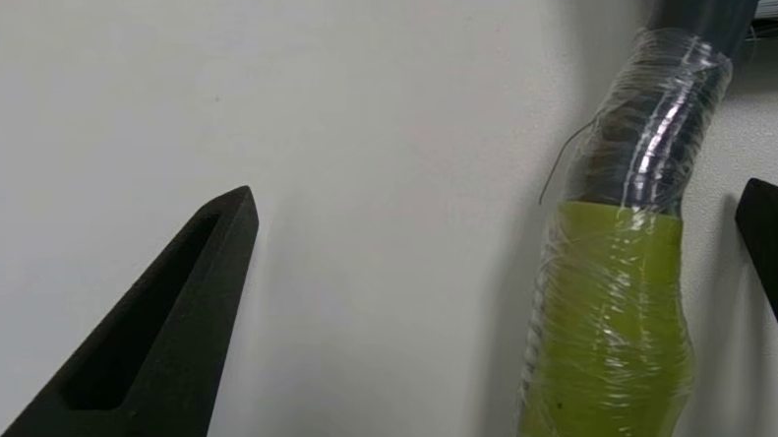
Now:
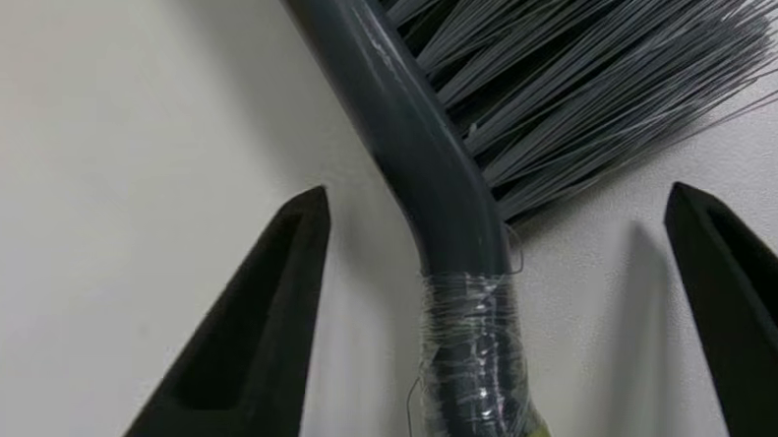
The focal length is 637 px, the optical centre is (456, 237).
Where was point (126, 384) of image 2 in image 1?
[200, 137]
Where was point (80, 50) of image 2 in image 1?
out of view
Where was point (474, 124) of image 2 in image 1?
moved
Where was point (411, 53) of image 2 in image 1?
moved
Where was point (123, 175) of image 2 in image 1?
out of view
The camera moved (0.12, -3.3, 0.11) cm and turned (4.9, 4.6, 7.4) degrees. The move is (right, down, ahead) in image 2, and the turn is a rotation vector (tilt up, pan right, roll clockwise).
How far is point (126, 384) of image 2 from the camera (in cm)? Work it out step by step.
In image 1: (200, 137)
Lens distortion: small
With the camera's turn undone = (200, 137) rotated by (-4.9, -4.6, -7.4) degrees = (133, 227)
Parallax in y = 227 − 384 = -157 px
Pixels from centre = 227 − 237 = -10 px
Depth = (focal length × move down − pixels from centre × move ahead) ÷ parallax = (637 × (-3.3) − (-10) × 0.11) ÷ (-157) = (-2102.1 − (-1.1)) ÷ (-157) = -2101 ÷ (-157) = 13.4 cm
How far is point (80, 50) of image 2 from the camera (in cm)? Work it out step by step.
In image 1: out of view, so can't triangulate
Depth by eye ≈ 14.4 cm
